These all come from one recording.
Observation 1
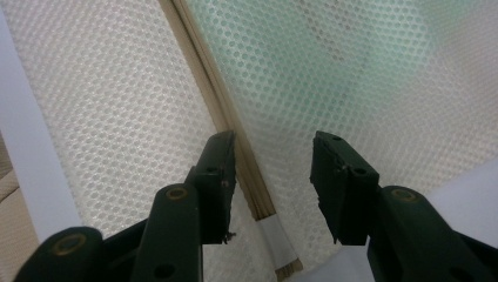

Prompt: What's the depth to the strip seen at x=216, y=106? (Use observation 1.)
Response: 13.3cm

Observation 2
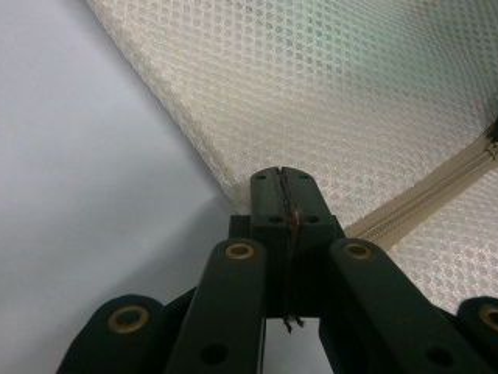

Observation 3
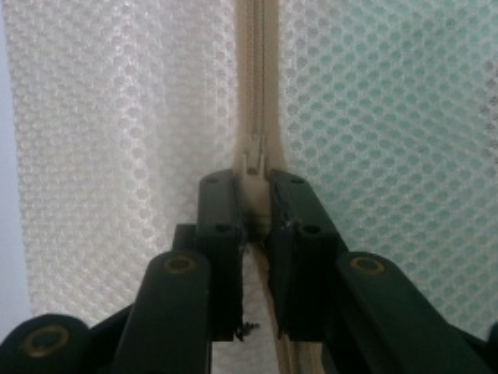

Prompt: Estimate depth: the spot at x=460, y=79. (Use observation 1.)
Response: 14.6cm

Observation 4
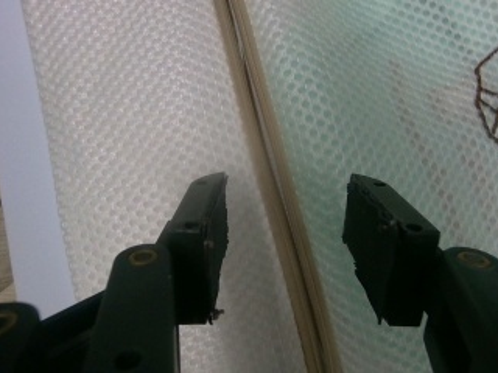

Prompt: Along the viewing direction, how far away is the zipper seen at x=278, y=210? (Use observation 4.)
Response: 13.6cm

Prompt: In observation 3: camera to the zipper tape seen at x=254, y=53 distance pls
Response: 10.3cm

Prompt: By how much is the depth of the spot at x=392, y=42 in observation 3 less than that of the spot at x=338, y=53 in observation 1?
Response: 2.4cm

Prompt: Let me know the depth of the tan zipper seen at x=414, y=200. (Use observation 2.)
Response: 11.5cm

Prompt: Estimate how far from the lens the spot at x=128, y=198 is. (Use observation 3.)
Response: 12.1cm

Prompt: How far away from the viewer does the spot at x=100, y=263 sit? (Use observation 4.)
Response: 13.3cm

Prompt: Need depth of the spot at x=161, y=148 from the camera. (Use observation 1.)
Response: 11.6cm

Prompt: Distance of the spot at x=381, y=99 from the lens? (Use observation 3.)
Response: 12.2cm

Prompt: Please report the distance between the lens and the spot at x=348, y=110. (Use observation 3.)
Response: 12.2cm

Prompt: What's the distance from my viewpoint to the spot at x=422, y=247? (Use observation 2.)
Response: 10.5cm

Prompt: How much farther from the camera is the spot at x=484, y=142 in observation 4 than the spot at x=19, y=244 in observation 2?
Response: 4.1cm

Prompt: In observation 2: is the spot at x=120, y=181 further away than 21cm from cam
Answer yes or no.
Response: no

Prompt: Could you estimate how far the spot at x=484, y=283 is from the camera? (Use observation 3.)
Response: 12.8cm

